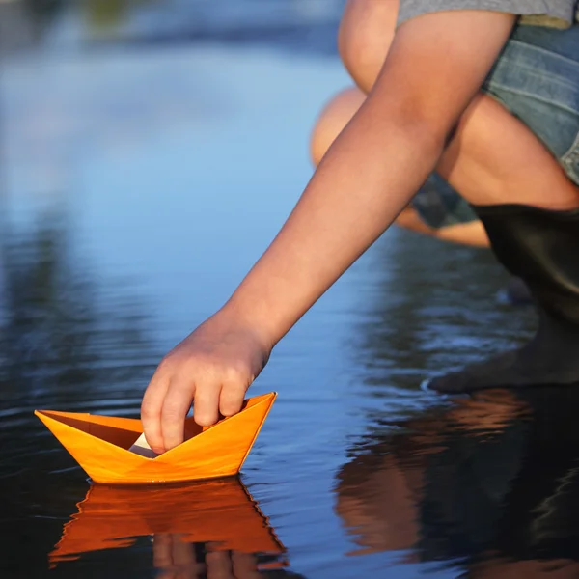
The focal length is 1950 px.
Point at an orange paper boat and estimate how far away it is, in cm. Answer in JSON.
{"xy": [170, 465], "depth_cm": 160.4}
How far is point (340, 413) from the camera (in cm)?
182.8
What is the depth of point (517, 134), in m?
1.83
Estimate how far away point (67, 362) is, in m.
2.10
